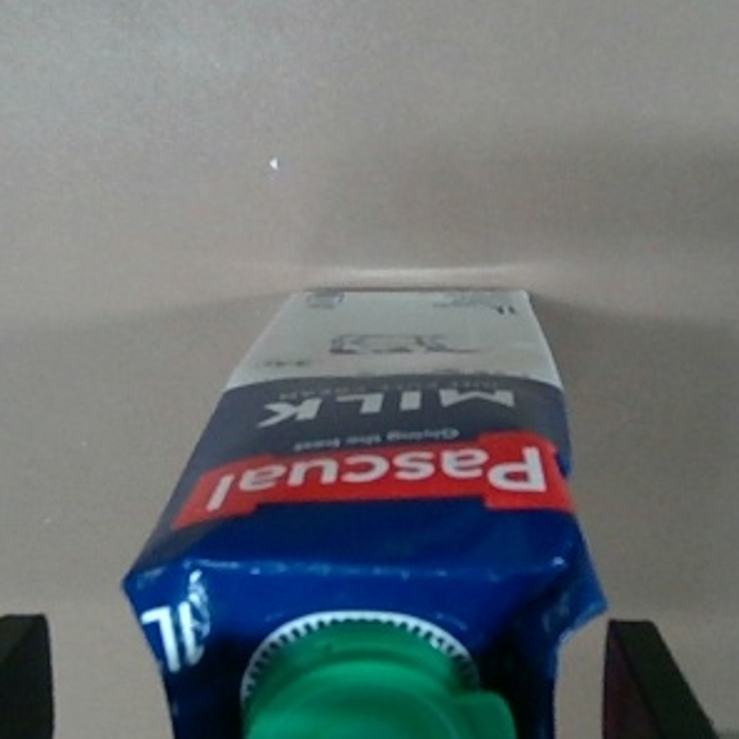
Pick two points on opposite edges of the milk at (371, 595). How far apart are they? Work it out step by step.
Physical span ≈ 6.2 cm
Opposite edges: (126, 595), (602, 595)
Apparent span = 602 - 126 = 476 px
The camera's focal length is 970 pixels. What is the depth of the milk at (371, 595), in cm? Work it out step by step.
Depth = focal length × physical span / apparent span = 970 × 6.2 / 476 = 12.6 cm
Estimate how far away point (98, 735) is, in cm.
34.9
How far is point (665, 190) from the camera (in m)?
0.298
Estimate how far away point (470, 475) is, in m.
0.142
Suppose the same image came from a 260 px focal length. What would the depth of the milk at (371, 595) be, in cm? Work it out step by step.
Depth = focal length × physical span / apparent span = 260 × 6.2 / 476 = 3.4 cm
